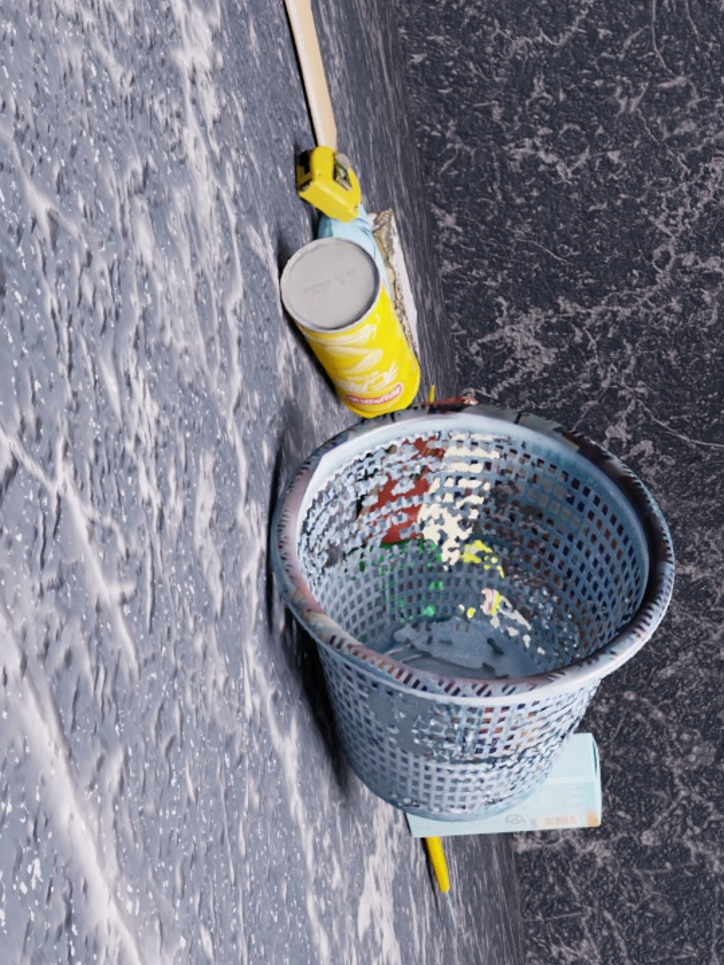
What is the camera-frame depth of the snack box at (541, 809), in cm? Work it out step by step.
Edges: (405, 815), (602, 799)
Physical span across the view: about 17.3 cm
Span in pixels = sqrt((602 - 405)^2 + (815 - 799)^2) = 198 px
Focal length: about 1230 px
Depth = focal length * physical span / span in pixels = 1230 * 17.3 / 198 = 107.5 cm
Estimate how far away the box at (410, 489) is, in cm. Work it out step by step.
Edges: (468, 396), (450, 563)
Physical span across the view: about 15.0 cm
Span in pixels = sqrt((468 - 450)^2 + (563 - 396)^2) = 168 px
Depth = focal length * physical span / span in pixels = 1230 * 15.0 / 168 = 109.8 cm
